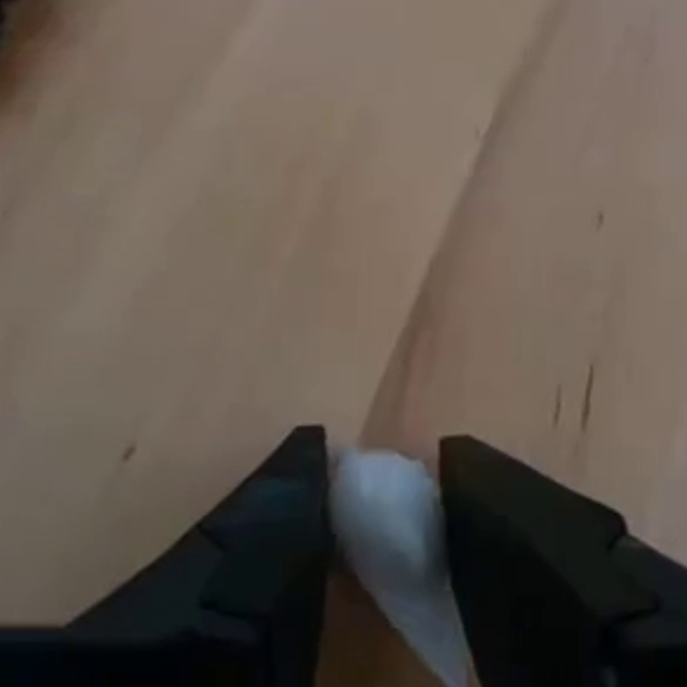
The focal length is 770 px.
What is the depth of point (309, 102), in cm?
11.4
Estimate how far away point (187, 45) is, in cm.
11.3
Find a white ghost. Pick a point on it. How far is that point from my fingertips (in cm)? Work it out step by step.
Where the fingertips would meet: pixel (396, 476), depth: about 11.0 cm
White ghost: pixel (396, 549), depth: about 9.5 cm
Ahead = object depth - fingertip depth = 9.5 - 11.0 = -1.5 cm
Right of the fingertips: about -0.1 cm
Down from the fingertips: about 0.7 cm
Distance = sqrt(ahead^2 + right^2 + down^2) = sqrt((-1.5)^2 + (-0.1)^2 + 0.7^2) = 1.7 cm
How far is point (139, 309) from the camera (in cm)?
10.1
